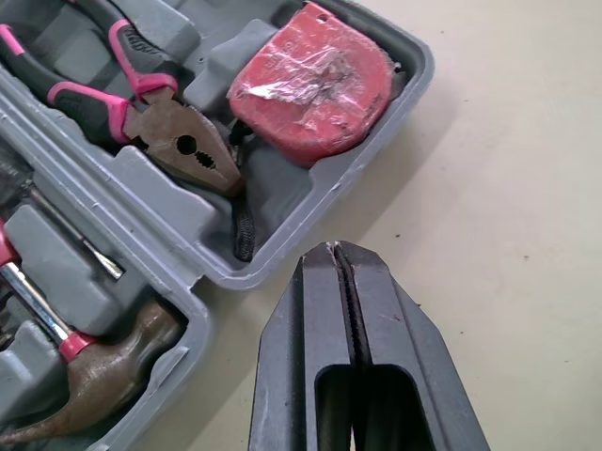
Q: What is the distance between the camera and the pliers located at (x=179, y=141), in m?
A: 0.149 m
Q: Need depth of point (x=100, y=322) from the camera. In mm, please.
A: 142 mm
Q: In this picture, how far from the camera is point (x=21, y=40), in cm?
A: 17.8 cm
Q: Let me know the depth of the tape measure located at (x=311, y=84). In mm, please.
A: 136 mm
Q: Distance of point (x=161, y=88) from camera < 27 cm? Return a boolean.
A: true
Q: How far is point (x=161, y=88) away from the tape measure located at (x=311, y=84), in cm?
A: 6.7 cm
